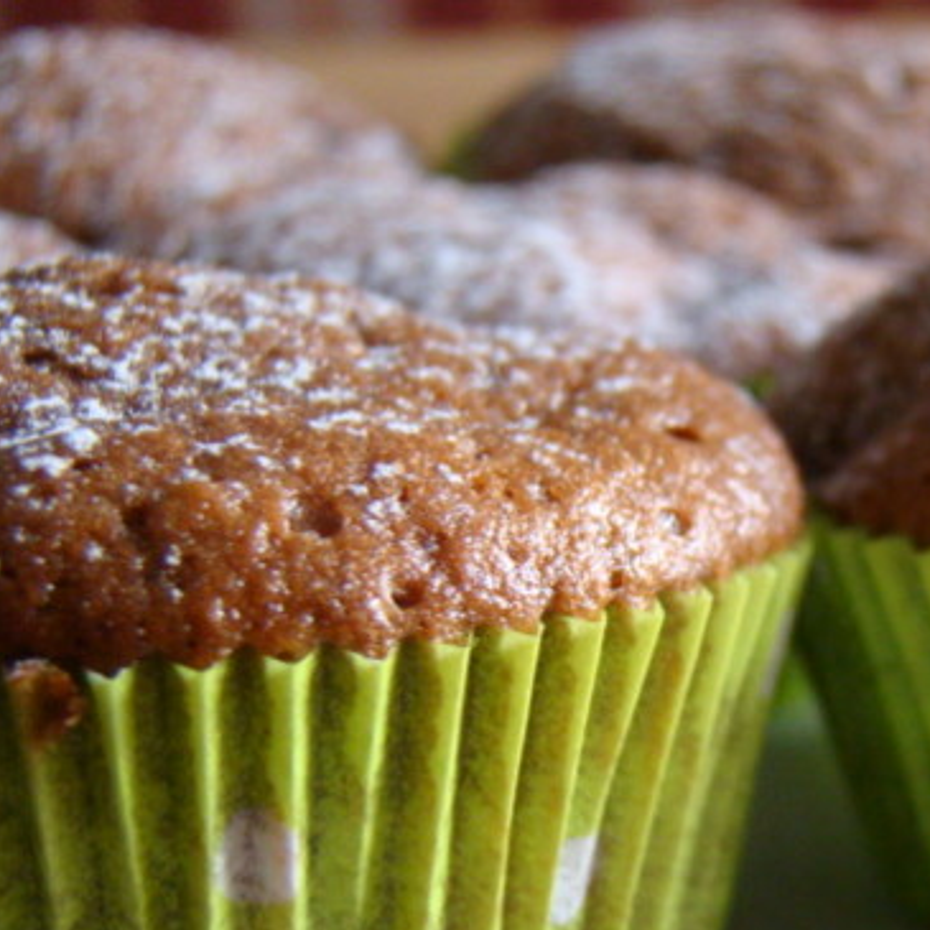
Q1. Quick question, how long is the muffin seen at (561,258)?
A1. The actual length of the muffin seen at (561,258) is close to 2.6 in.

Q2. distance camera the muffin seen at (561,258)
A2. The range from the camera to the muffin seen at (561,258) is 9.8 in.

